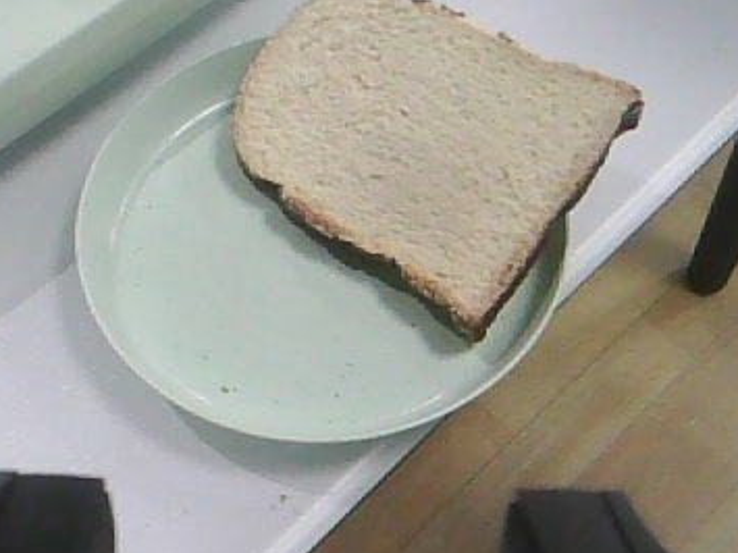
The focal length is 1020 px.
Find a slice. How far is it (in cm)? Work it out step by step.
Location: (406, 129)
Edges: (341, 242), (486, 31)
Span in pixels = √((486 − 341)² + (242 − 31)²) = 256 px
True span ≈ 10.5 cm
Distance from the camera = focal length × true span / span in pixels = 1020 × 10.5 / 256 = 41.8 cm
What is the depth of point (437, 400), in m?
0.363
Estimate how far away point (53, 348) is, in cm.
38.4
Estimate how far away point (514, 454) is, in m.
1.182
